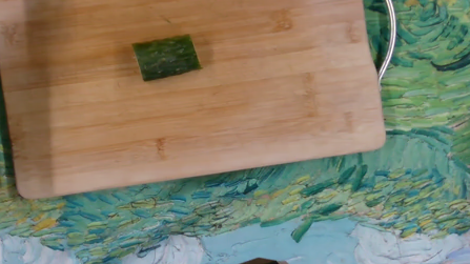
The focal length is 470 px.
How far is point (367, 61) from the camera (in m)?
0.43
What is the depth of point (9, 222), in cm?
44.6
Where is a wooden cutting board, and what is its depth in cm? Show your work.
Location: (278, 104)
Opposite edges: (1, 73), (364, 24)
Size in the image = sqrt((364 - 1)**2 + (73 - 24)**2) = 366 px
Physical size ~ 33.1 cm
Depth = focal length * physical size / size in the image = 470 * 33.1 / 366 = 42.5 cm
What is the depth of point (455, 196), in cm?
45.4
